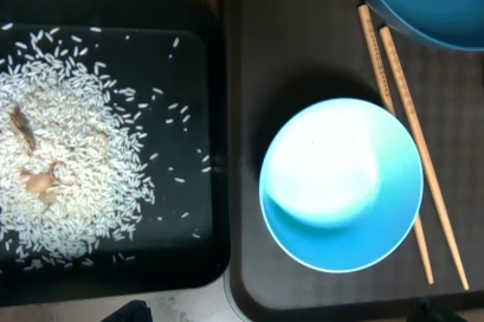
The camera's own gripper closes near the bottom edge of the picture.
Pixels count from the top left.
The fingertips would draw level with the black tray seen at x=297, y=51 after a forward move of 9 inches.
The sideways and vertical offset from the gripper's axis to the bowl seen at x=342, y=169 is 2 inches right and 2 inches down.
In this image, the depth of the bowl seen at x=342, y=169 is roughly 12 inches.
